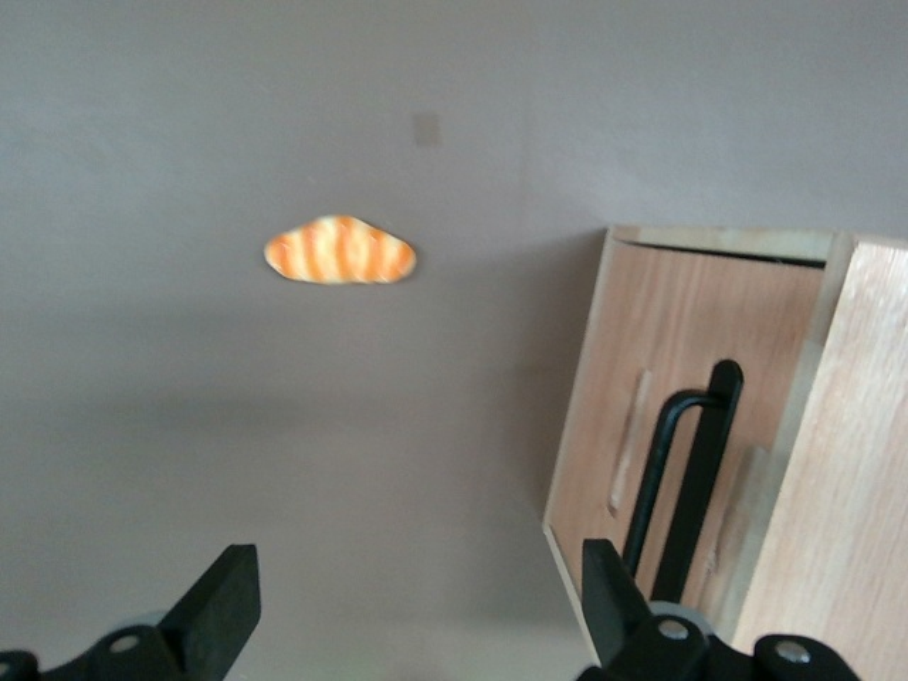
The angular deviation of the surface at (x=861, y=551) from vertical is 88 degrees.
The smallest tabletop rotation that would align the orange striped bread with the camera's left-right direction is 1 degree.
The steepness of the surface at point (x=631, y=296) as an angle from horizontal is 90 degrees.
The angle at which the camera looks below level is 77 degrees.
